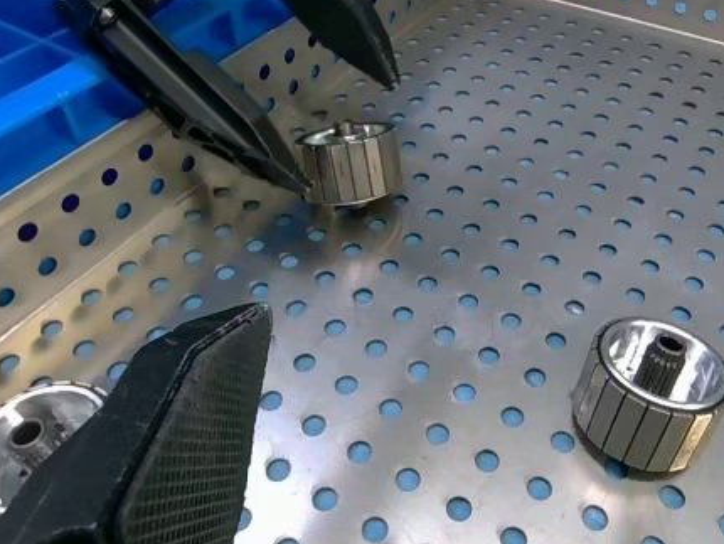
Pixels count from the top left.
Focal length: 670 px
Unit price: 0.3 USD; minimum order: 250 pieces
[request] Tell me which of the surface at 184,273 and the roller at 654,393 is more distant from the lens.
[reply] The surface at 184,273
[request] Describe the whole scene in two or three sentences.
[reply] A shiny metal tray with rows of round holes holds three cylindrical metal parts with segmented sides or hollow centers. Black gripper fingers reach in from the top and the lower left, with one fingertip close to the part near the top. A bright blue plastic object is visible beyond the tray's edge at the upper left.
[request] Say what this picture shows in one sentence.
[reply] Several cylindrical metal parts sit on a perforated metal surface, with black gripper fingers in view.
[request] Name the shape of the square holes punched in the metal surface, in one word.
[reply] Round
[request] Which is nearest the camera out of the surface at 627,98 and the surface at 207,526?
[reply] The surface at 207,526
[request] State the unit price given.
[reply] The unit price is 0.3 USD.
